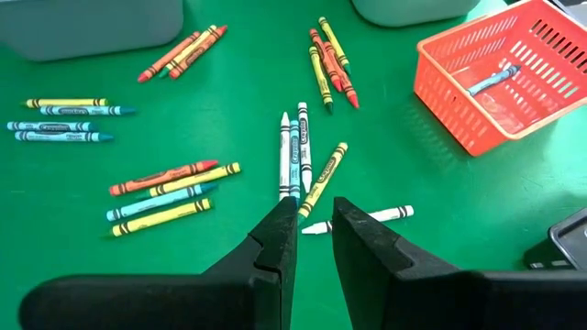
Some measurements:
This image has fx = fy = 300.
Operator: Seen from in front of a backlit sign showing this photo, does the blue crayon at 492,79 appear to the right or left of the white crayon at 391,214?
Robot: right
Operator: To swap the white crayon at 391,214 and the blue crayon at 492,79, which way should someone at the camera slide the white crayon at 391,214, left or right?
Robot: right
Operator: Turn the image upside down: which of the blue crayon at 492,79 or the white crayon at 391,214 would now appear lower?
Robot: the blue crayon
